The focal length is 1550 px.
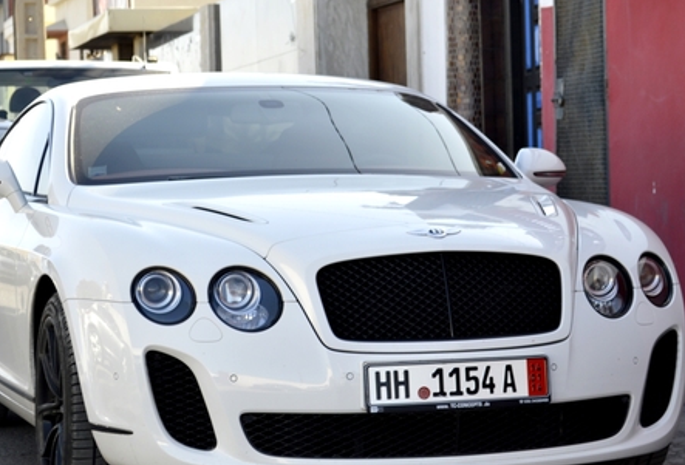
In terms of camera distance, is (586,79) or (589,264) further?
(586,79)

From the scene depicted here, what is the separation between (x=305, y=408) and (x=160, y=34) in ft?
78.9

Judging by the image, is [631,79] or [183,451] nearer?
[183,451]

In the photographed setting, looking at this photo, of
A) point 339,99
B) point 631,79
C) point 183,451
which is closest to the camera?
point 183,451

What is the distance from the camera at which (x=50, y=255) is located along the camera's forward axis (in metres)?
4.81

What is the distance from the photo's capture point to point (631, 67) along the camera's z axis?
9.40 meters

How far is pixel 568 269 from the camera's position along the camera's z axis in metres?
4.51

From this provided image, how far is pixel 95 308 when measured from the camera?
4409 millimetres

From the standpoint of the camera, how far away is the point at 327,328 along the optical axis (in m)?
4.26

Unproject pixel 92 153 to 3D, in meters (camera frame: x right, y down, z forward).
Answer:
(-0.88, -0.28, 5.44)

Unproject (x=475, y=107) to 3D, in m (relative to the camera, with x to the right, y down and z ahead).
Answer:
(1.12, -1.05, 12.98)

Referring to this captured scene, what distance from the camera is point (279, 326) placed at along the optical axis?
425cm

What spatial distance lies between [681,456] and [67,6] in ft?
135

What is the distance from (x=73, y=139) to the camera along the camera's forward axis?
554 centimetres

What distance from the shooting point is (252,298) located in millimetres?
4305

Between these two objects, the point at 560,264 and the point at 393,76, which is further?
the point at 393,76

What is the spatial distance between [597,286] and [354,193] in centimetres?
84

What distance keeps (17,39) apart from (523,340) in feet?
76.3

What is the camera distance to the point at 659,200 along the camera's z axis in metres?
9.05

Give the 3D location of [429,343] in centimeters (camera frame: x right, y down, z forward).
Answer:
(24, 31, 429)

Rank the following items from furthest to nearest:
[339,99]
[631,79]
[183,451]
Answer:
[631,79] > [339,99] > [183,451]

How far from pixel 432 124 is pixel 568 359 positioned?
1741mm

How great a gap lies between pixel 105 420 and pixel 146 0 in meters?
41.1
